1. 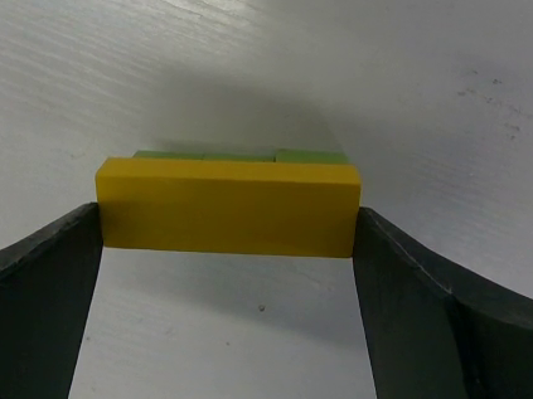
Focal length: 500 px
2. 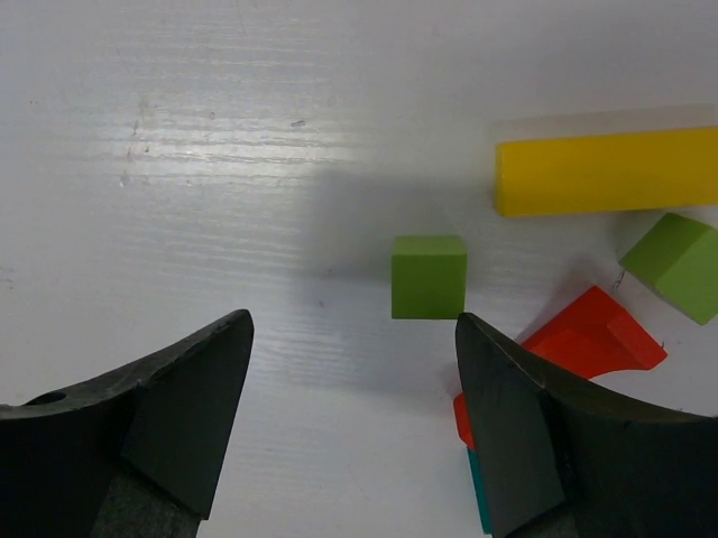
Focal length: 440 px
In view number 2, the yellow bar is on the right.
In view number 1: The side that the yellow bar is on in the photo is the left.
